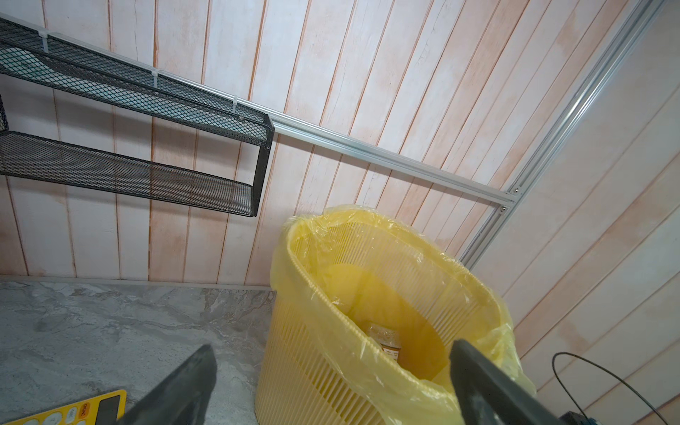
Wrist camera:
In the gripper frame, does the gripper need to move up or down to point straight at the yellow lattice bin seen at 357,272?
In the tool frame, the vertical direction toward the yellow lattice bin seen at 357,272 is down.

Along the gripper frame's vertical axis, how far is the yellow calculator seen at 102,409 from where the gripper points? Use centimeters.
In the tool frame, the vertical correction needed to align with the yellow calculator seen at 102,409 is 25.8 cm down.

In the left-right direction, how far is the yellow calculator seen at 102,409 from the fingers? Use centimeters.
Measured left/right from the fingertips, the yellow calculator seen at 102,409 sits 30.0 cm left.

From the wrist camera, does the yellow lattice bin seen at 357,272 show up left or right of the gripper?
To bring the tool in line with the yellow lattice bin seen at 357,272, nudge it right.

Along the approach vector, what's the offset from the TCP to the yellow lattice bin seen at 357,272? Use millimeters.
The axial distance from the jaws to the yellow lattice bin seen at 357,272 is 284 mm.

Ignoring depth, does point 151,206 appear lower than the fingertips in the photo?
No.

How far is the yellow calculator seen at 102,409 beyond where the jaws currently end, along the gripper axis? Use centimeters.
Along the gripper's pointing direction, the yellow calculator seen at 102,409 lies ahead of the fingertips by 10.7 cm.

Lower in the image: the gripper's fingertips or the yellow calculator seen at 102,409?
The yellow calculator seen at 102,409 is lower in the image.

